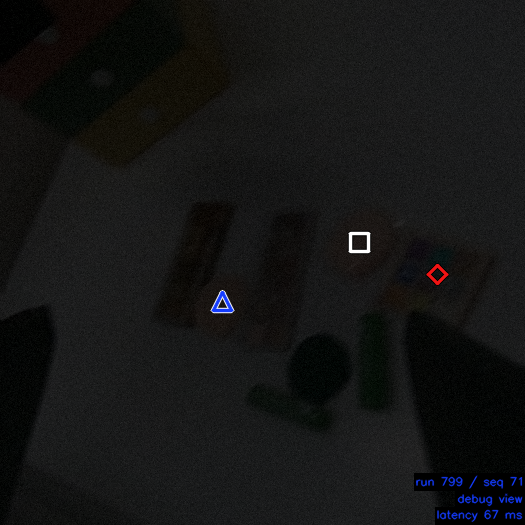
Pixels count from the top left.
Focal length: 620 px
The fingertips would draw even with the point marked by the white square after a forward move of 238mm.
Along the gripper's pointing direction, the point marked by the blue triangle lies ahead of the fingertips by 240mm.
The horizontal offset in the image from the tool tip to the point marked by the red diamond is 138mm to the right.
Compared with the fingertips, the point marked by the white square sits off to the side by 91mm to the right.
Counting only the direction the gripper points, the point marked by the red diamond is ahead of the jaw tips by 190mm.
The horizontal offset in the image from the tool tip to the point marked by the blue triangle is 21mm to the left.
